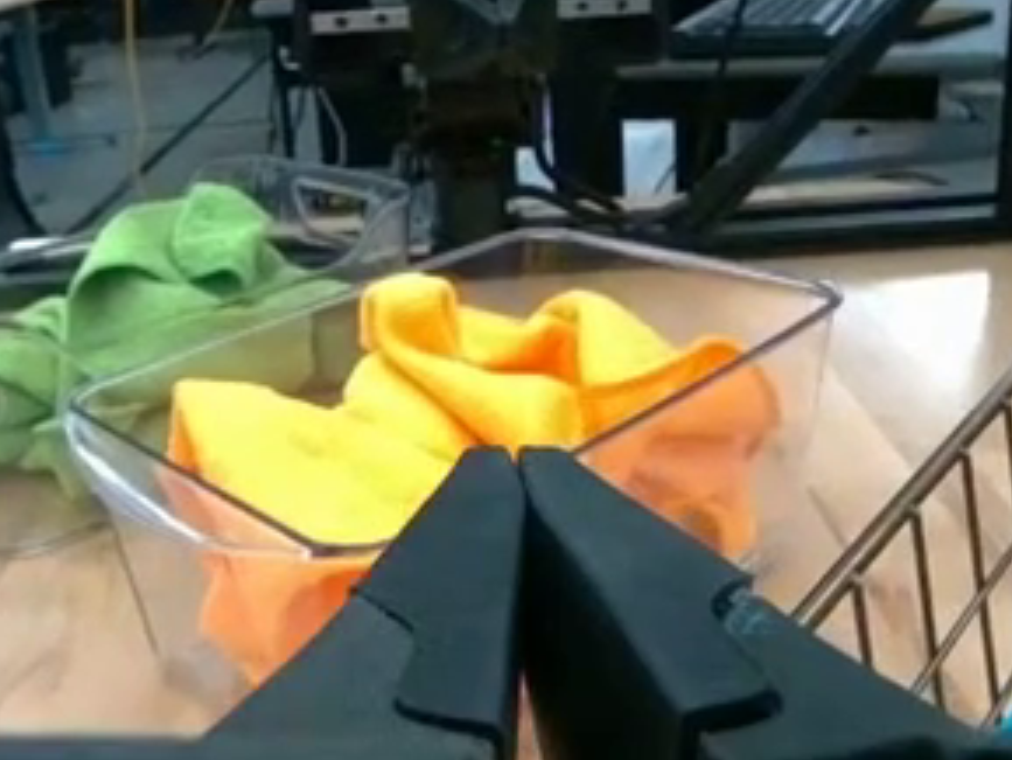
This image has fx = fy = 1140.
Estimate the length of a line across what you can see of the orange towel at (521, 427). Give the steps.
Real size ≈ 17.9 cm
Opposite edges: (183, 516), (753, 367)
Size in the image = √((753 - 183)² + (516 - 367)²) = 589 px
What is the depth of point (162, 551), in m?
0.321
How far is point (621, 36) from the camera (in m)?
0.587
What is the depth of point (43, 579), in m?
0.467
